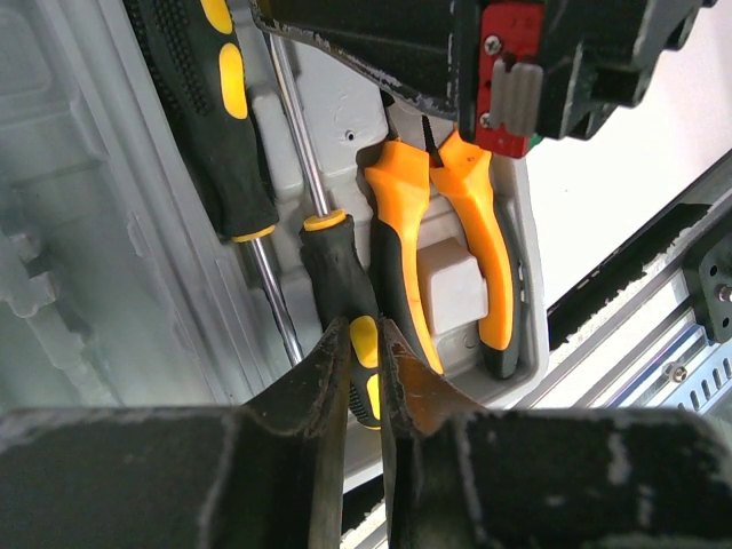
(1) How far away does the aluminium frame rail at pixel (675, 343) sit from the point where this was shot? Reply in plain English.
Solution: 26.3 cm or so.
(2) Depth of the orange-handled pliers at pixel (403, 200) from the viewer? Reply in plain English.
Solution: Depth: 14.9 cm.
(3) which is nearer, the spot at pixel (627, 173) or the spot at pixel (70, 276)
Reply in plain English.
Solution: The spot at pixel (70, 276) is nearer.
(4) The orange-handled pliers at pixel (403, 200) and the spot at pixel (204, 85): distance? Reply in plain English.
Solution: The distance is about 6.9 cm.
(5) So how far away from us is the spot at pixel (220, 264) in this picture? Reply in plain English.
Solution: 13.5 cm.
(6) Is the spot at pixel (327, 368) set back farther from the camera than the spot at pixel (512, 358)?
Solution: nope
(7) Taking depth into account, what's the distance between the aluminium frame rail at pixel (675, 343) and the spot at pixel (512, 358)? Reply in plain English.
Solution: ~14.1 cm
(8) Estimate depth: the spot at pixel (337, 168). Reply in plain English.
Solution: Close to 14.0 cm.
